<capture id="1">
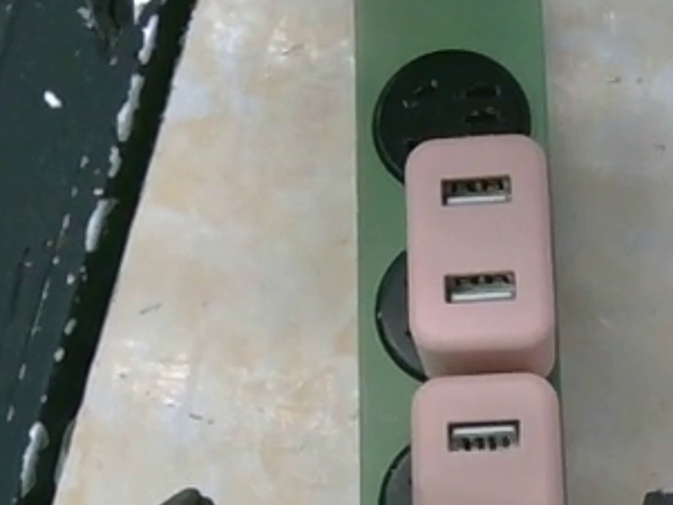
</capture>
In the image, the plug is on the right.
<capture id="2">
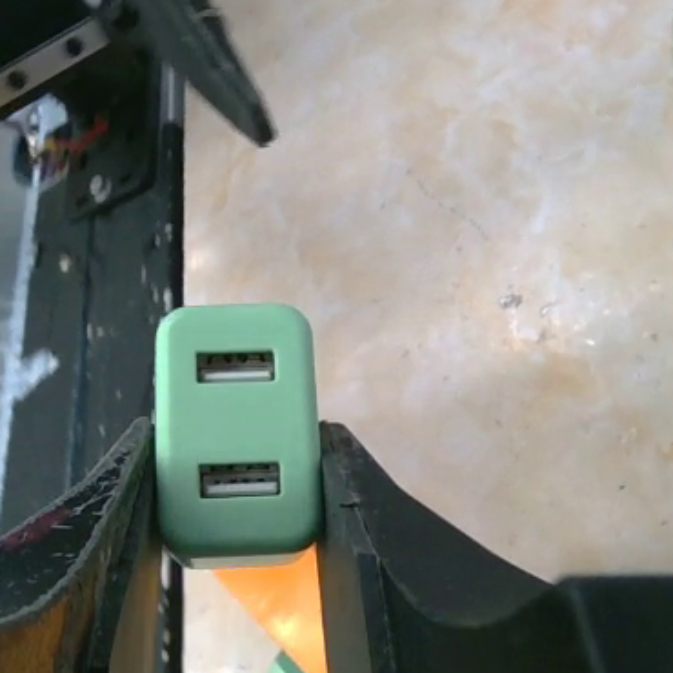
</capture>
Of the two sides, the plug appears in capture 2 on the left.
